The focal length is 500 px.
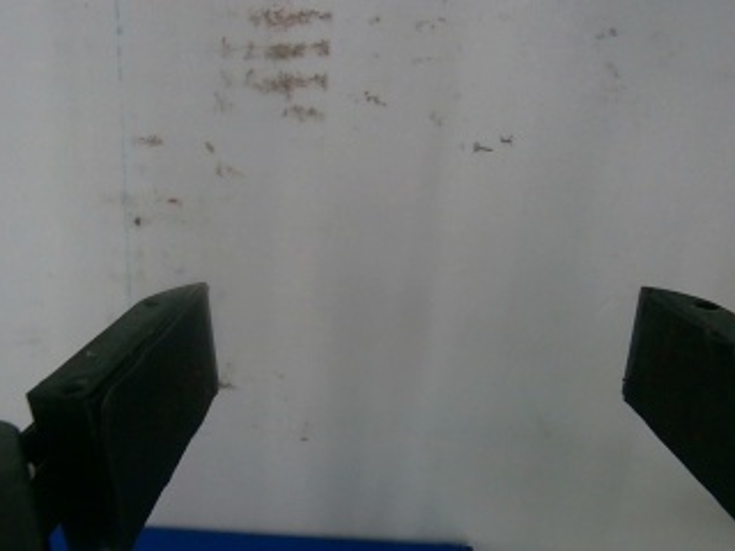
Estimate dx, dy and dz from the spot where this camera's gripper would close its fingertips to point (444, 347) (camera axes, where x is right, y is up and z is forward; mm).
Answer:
(22, -23, 97)

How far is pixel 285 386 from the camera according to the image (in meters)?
0.216

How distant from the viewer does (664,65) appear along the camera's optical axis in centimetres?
18.3

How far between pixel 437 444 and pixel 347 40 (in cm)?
17.1

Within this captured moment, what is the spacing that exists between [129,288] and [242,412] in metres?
0.071

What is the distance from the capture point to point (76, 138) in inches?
7.52

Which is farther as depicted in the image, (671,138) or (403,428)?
(403,428)

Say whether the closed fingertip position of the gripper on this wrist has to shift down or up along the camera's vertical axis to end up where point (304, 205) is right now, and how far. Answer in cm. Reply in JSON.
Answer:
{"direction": "up", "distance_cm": 3.5}

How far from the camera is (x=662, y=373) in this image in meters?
0.083

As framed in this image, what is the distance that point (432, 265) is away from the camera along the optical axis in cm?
20.2

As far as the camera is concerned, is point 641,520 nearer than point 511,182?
No

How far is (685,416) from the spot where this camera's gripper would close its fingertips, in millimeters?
56

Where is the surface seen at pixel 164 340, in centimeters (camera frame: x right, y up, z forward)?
(-3.1, -1.0, 7.7)

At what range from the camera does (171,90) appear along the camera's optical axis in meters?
0.187

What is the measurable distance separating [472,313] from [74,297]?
0.165 metres

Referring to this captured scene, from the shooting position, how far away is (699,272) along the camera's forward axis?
0.665ft

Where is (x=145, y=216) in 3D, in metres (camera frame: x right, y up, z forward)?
(-0.088, 0.023, 0.198)

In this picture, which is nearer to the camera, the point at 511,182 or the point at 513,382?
the point at 511,182

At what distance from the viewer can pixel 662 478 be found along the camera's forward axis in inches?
8.91

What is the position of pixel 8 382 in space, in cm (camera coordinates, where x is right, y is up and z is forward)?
(-15.6, -4.7, 21.6)

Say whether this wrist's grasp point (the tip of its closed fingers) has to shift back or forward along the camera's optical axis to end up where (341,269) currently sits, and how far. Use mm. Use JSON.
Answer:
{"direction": "forward", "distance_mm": 90}

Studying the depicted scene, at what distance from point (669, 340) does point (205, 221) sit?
0.167 meters

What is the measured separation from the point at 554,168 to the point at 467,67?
5.1cm

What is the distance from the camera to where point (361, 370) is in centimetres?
21.4

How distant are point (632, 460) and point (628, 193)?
4.76 inches
